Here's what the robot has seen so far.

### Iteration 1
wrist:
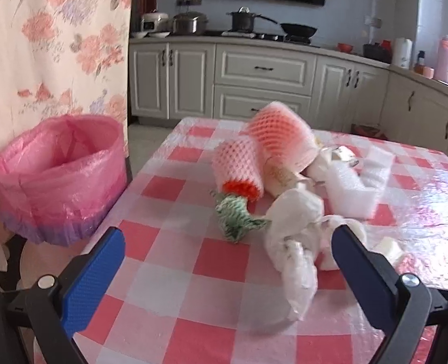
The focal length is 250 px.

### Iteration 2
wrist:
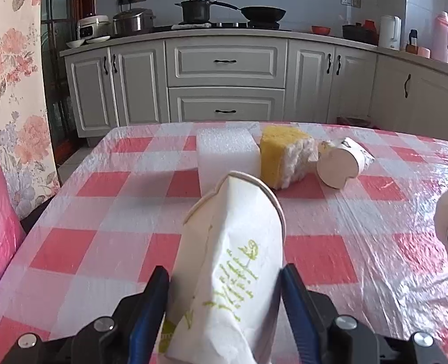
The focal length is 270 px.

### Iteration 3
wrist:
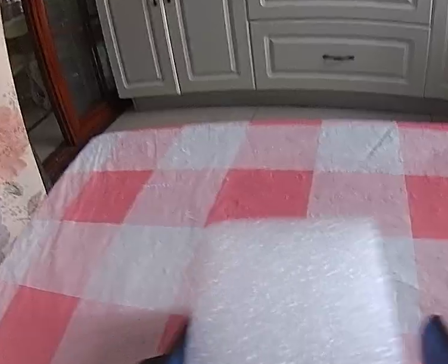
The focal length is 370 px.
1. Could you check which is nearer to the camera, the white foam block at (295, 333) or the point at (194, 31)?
The white foam block at (295, 333)
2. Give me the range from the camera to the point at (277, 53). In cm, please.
148.8 cm
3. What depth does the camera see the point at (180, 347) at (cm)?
9.9 cm
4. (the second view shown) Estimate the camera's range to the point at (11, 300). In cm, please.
16.2 cm
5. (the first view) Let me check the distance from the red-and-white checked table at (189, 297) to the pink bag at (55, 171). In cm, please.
20.8 cm
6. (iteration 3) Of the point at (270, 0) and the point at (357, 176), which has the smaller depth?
The point at (357, 176)
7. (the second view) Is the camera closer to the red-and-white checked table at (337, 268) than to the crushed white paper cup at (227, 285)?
No
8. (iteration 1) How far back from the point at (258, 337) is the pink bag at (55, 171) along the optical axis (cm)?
4.9 cm
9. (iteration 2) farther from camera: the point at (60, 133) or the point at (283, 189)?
The point at (60, 133)
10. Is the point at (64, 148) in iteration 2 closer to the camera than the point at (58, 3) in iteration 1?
No
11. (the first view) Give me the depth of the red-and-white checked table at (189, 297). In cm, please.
23.4 cm
